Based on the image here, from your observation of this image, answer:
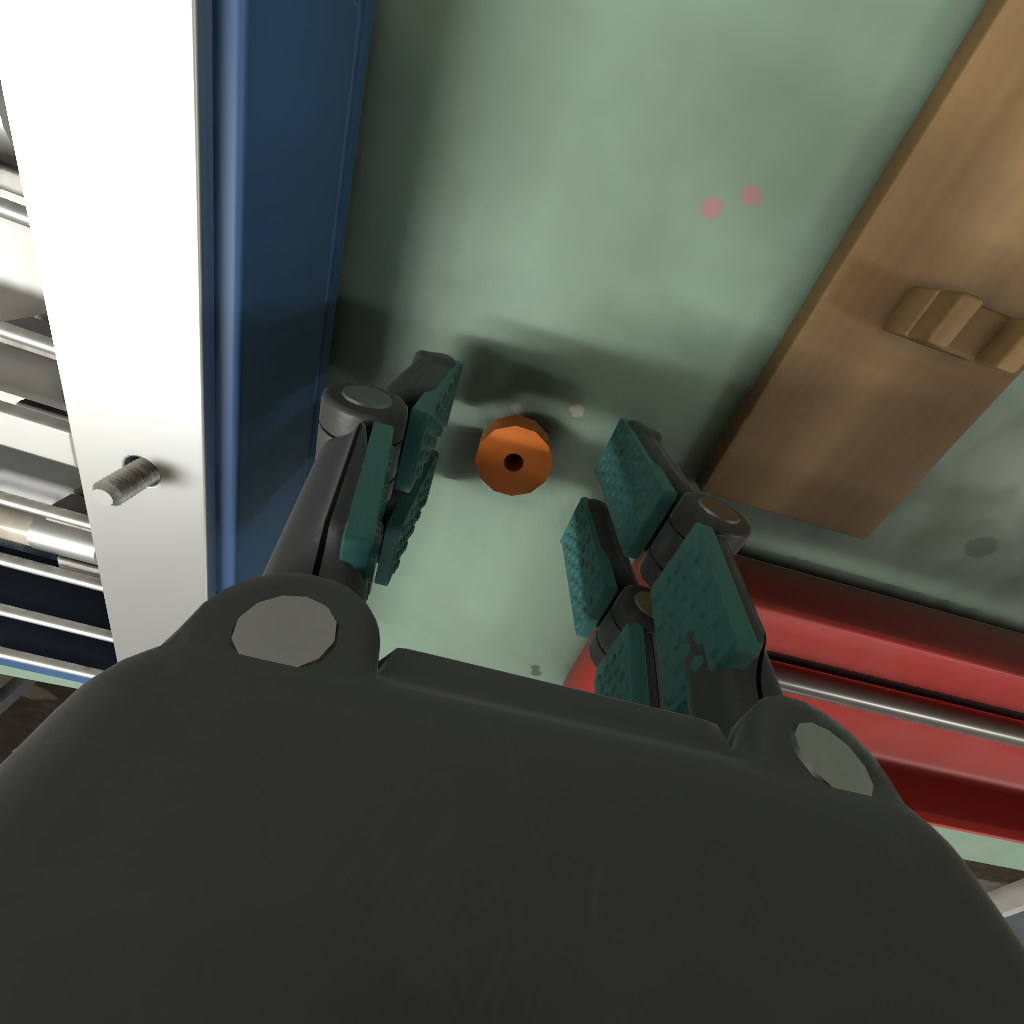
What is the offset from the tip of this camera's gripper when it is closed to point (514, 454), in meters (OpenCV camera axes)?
(0.000, -0.013, 0.029)

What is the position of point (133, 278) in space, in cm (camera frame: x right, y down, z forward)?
(-6.8, -4.2, 7.8)

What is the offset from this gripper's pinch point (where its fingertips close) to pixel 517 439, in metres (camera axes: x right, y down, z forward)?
(0.001, -0.016, 0.012)

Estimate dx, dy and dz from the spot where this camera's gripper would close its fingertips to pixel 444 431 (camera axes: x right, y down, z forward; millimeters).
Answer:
(-26, -21, 27)

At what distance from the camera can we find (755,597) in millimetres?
153

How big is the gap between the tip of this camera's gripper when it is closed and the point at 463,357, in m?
0.048

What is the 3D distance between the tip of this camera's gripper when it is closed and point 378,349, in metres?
0.065

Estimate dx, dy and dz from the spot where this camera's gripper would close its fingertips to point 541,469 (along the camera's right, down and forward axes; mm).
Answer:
(9, -7, 17)

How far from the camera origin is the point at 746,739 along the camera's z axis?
4.7cm

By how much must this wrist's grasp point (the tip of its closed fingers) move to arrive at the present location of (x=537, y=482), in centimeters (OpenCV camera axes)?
(0.8, -0.2, 2.0)

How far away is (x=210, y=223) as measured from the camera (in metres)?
0.076

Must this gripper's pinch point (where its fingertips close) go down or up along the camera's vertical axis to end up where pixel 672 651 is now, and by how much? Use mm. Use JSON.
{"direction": "down", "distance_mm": 32}

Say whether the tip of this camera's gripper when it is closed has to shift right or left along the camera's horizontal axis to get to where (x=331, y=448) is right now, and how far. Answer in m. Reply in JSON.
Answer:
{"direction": "left", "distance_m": 0.032}

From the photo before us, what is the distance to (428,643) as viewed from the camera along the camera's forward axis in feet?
0.714

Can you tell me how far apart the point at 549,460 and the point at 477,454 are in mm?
24

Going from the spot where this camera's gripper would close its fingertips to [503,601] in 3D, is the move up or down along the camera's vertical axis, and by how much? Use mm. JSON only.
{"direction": "down", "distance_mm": 49}

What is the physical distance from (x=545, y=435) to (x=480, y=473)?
0.084ft

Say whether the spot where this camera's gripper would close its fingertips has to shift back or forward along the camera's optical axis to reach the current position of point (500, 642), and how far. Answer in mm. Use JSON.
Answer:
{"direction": "forward", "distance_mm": 86}

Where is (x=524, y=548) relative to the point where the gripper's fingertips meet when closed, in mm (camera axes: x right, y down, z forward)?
(4, 23, 54)

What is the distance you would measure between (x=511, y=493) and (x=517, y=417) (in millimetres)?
26
